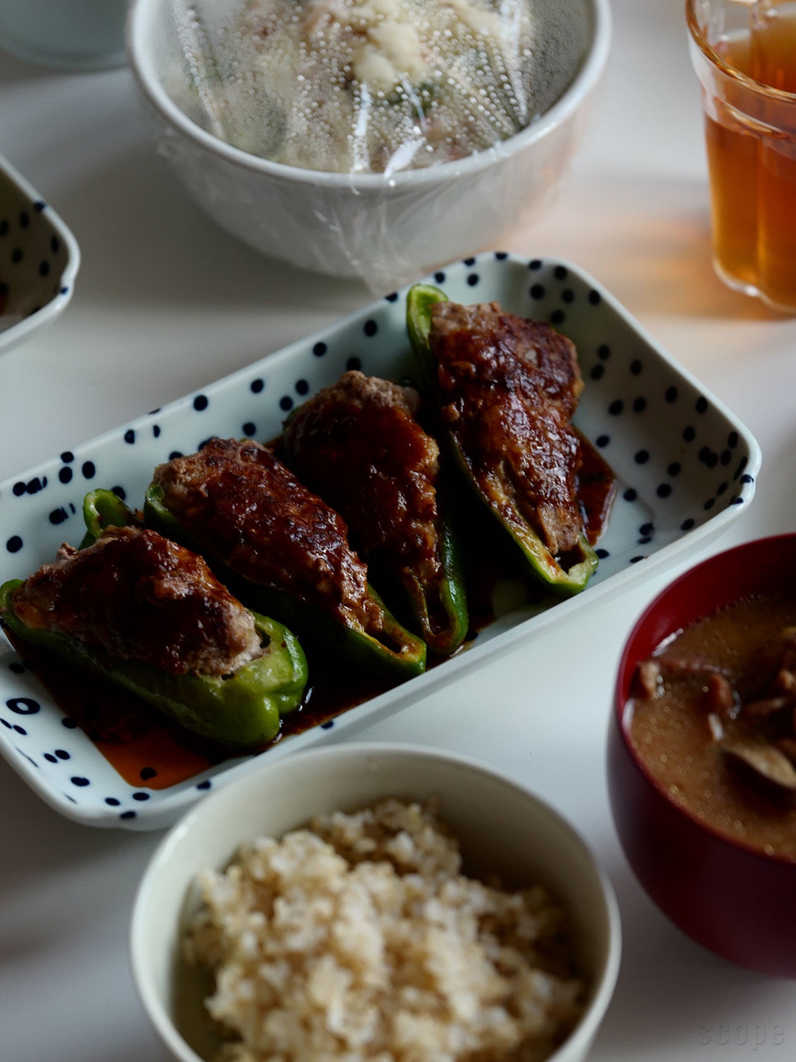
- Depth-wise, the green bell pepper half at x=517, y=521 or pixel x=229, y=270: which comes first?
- the green bell pepper half at x=517, y=521
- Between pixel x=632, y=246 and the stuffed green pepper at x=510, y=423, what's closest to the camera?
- the stuffed green pepper at x=510, y=423
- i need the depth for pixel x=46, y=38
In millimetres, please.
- 638 millimeters
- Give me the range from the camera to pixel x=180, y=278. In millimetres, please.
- 574 millimeters
